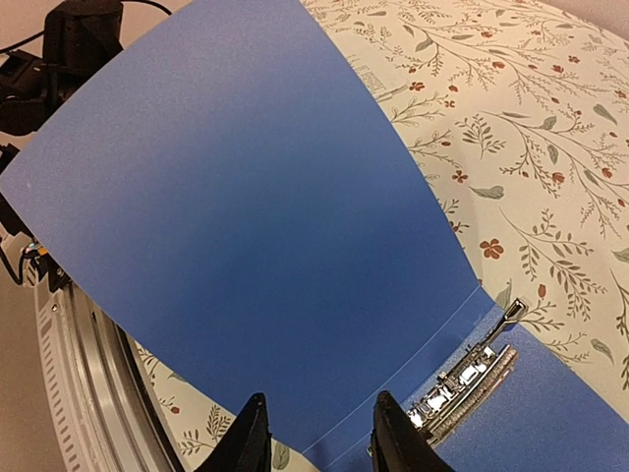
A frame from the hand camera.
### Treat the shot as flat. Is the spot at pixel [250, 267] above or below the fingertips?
Above

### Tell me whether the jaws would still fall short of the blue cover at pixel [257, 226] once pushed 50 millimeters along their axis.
Yes

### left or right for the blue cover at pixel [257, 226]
Left

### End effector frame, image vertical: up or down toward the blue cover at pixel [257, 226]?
Up

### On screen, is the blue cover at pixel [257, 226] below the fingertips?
No

